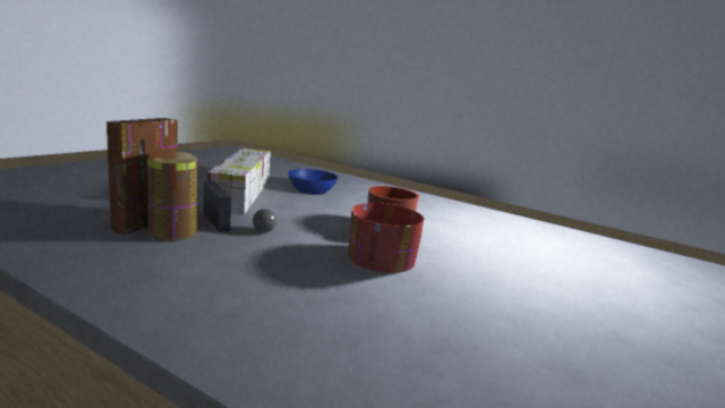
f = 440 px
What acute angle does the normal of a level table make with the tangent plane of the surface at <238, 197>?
1°

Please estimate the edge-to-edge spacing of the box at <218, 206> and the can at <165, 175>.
0.033 m

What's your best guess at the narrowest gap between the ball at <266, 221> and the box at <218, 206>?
0.034 m

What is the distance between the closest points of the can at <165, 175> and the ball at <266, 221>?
0.085 m

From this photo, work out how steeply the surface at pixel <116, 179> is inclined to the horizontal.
90°

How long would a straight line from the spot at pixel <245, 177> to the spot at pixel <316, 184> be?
0.203 m

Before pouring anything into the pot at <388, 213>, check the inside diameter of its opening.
0.107 m

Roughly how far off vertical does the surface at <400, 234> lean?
1°

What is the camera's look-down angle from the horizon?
16°

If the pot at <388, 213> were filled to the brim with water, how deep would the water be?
0.064 m

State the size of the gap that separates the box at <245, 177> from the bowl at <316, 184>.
0.050 m

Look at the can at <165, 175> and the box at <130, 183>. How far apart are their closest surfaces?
0.015 m

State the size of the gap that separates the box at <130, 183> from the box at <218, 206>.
0.045 m

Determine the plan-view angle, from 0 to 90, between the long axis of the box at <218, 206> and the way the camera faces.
34°

